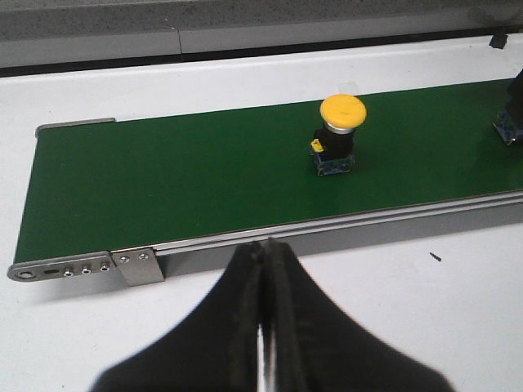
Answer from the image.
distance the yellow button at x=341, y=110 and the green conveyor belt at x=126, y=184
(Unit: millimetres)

206

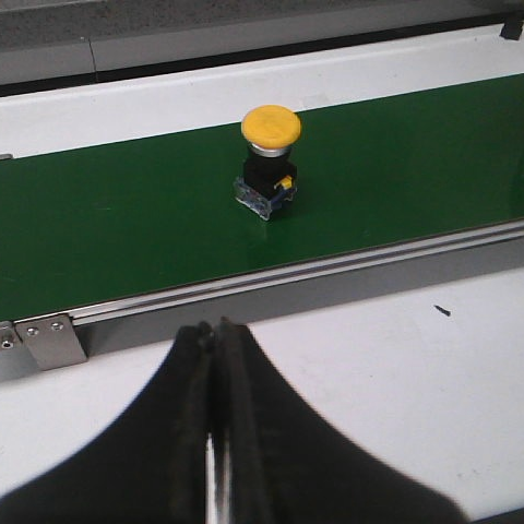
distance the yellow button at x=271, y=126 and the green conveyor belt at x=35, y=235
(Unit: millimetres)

183

